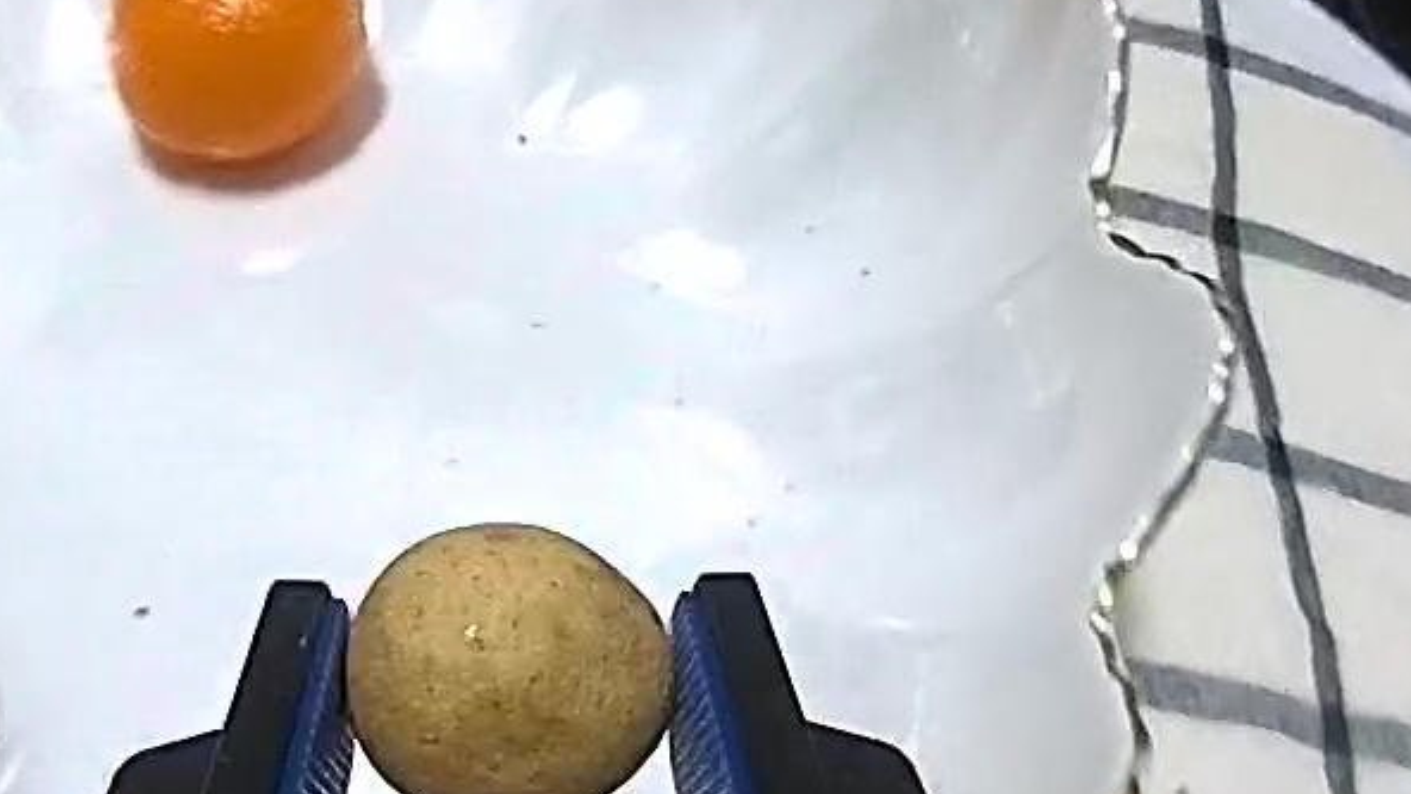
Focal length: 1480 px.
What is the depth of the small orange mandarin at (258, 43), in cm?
26.8
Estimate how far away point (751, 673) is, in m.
0.101
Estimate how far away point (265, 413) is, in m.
0.240
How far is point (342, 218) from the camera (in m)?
0.267
